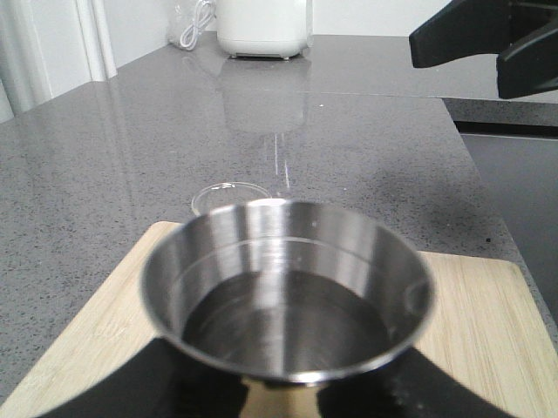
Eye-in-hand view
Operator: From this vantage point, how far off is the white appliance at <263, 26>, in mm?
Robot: 911mm.
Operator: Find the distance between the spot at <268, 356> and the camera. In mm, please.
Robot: 121mm.
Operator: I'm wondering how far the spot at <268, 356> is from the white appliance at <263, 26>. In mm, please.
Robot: 884mm.
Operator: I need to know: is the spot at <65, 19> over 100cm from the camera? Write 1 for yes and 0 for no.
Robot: 0
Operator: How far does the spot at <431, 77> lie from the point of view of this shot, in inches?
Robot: 33.1in.
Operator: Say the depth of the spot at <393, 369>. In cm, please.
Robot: 7.2cm.
